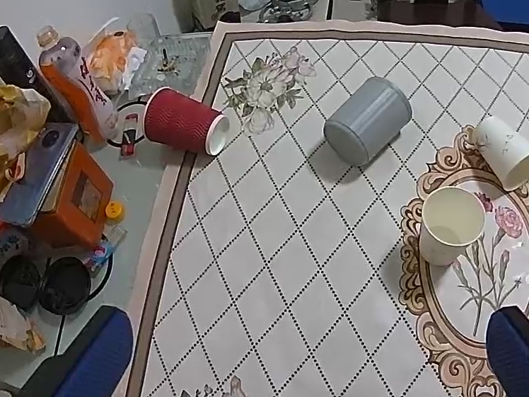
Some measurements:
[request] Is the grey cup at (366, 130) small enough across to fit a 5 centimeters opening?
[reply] no
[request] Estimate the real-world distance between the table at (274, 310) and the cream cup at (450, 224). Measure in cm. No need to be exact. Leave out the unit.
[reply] 23
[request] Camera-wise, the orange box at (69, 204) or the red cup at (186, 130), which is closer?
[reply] orange box
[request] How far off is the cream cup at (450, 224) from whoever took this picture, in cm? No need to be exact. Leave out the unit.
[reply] 48
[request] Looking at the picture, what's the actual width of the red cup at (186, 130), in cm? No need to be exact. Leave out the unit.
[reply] 8
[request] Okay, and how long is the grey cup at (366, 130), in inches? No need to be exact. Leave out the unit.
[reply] 5
